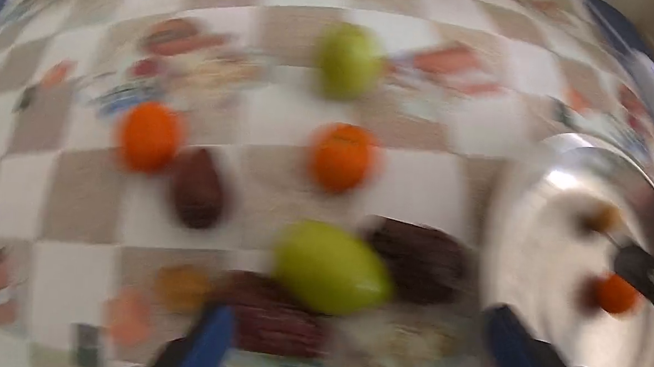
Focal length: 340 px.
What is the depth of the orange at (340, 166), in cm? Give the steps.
Actual size ≈ 3.6 cm
Endpoints: (335, 192), (349, 124)
Size in the image = √((349 − 335)² + (192 − 124)²) = 69 px
Depth = focal length × actual size ÷ size in the image = 340 × 3.6 ÷ 69 = 17.7 cm
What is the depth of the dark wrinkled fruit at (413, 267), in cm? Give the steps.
Actual size ≈ 3.6 cm
Endpoints: (406, 301), (422, 226)
Size in the image = √((422 − 406)² + (301 − 226)²) = 77 px
Depth = focal length × actual size ÷ size in the image = 340 × 3.6 ÷ 77 = 15.9 cm
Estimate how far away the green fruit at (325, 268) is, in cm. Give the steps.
Actual size ≈ 5.3 cm
Endpoints: (280, 240), (382, 303)
Size in the image = √((382 − 280)² + (303 − 240)²) = 120 px
Depth = focal length × actual size ÷ size in the image = 340 × 5.3 ÷ 120 = 15.0 cm
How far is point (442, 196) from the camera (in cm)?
19.9
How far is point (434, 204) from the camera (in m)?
0.20
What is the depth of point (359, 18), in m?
0.23
